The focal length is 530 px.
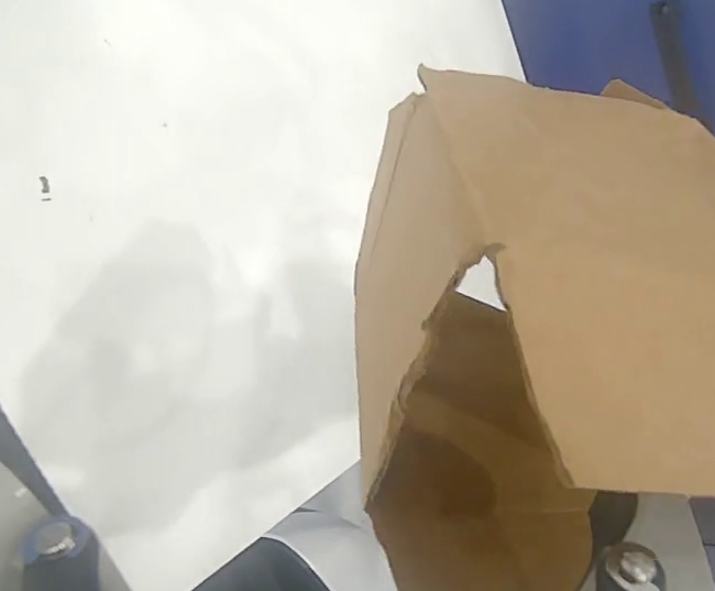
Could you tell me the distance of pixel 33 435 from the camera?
227 millimetres

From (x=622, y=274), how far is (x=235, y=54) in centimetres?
32.4

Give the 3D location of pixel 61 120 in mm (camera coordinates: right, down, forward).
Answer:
(-144, -85, 272)

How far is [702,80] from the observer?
0.568 metres

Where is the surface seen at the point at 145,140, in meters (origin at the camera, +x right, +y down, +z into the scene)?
(-0.114, -0.082, 0.301)

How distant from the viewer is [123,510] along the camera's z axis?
0.243 metres

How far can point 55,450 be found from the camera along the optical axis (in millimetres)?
231

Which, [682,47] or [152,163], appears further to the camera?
[682,47]

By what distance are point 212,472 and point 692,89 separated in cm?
59.5

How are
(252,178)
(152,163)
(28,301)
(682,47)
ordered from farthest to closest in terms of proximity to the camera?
(682,47), (252,178), (152,163), (28,301)

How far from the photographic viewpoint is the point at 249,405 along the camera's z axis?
0.303 meters

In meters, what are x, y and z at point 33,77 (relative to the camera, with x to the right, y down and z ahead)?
(-0.155, -0.104, 0.268)

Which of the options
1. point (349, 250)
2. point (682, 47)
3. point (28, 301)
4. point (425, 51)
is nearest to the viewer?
point (28, 301)

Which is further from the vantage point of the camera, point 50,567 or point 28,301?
point 28,301

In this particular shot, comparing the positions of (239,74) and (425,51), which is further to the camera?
(425,51)

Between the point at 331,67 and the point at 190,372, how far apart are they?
25.0cm

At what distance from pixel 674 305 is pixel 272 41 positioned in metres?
0.353

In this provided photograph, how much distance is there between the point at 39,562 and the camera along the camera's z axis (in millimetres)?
72

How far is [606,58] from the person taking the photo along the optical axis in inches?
23.85

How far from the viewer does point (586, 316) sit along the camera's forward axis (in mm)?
83

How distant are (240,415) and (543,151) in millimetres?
230

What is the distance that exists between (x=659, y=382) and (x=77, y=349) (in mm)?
249

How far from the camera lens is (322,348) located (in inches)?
13.73
